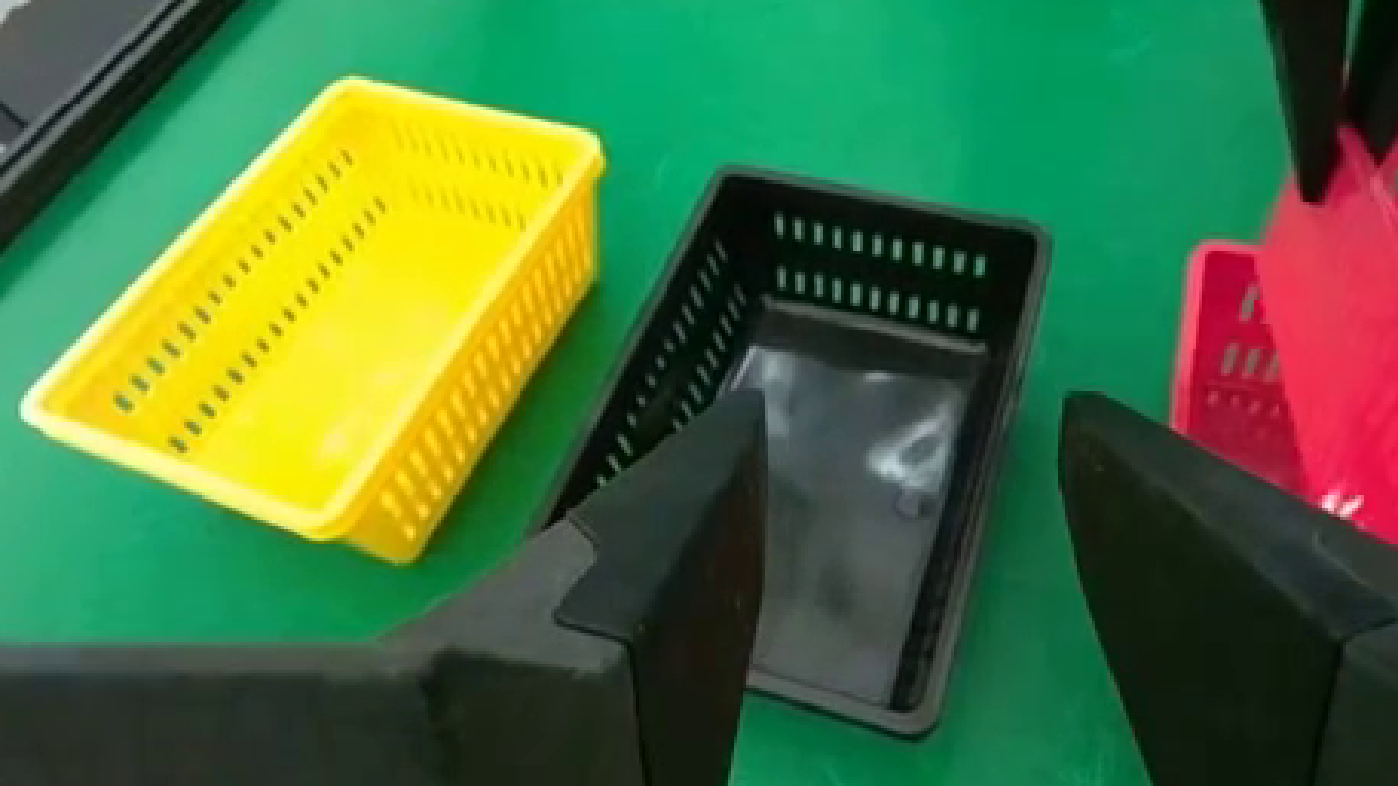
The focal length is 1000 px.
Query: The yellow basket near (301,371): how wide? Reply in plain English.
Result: Around 11.5 centimeters across.
